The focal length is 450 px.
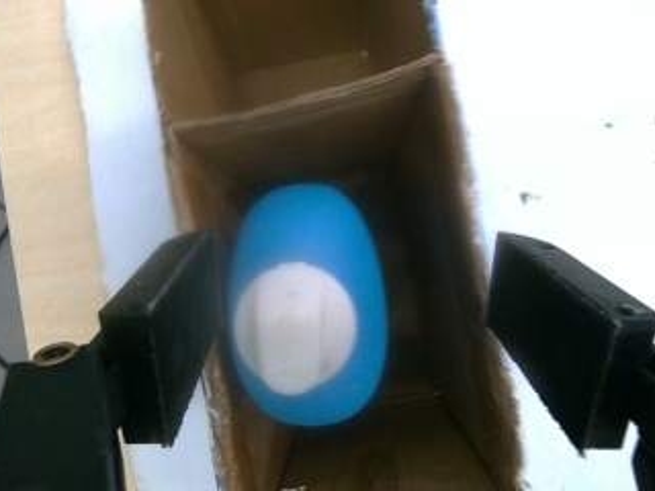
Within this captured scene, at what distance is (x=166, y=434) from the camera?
7.5 cm

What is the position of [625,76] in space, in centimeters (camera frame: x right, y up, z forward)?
(20.3, 11.6, 30.9)

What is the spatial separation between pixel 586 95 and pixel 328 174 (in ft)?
0.628

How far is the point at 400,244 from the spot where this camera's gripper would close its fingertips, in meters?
0.193

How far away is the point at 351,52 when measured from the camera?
317 mm

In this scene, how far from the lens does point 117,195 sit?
1.086 feet

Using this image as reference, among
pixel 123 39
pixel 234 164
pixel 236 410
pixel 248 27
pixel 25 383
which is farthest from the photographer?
pixel 123 39

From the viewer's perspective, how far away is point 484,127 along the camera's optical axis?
1.019ft

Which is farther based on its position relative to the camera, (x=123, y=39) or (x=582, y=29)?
(x=123, y=39)

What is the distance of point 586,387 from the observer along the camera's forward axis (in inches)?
2.93

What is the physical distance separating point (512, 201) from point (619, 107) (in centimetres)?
9.7

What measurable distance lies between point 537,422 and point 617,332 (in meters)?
0.266

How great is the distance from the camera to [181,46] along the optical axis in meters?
0.183

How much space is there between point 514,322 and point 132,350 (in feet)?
0.250

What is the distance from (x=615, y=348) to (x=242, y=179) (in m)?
0.183

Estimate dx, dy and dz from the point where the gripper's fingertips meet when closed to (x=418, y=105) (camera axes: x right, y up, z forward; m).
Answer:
(0.031, 0.064, 0.066)

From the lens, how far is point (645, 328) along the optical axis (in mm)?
68

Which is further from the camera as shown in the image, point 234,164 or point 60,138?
point 60,138

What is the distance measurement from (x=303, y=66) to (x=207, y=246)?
25.4 centimetres

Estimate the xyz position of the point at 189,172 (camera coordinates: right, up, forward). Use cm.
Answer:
(-5.0, 2.6, 15.9)

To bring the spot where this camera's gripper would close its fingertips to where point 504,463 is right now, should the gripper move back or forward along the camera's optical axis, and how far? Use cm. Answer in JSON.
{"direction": "forward", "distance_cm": 4.2}

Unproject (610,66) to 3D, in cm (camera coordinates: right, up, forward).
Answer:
(19.5, 12.3, 31.0)

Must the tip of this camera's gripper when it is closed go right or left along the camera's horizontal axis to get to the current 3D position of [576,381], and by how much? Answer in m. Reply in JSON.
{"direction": "right", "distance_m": 0.037}

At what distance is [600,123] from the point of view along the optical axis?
0.308 m

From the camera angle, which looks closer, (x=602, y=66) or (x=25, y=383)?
(x=25, y=383)

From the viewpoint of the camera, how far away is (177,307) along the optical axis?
0.080 metres

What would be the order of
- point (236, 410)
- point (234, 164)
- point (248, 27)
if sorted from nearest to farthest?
point (236, 410) → point (234, 164) → point (248, 27)
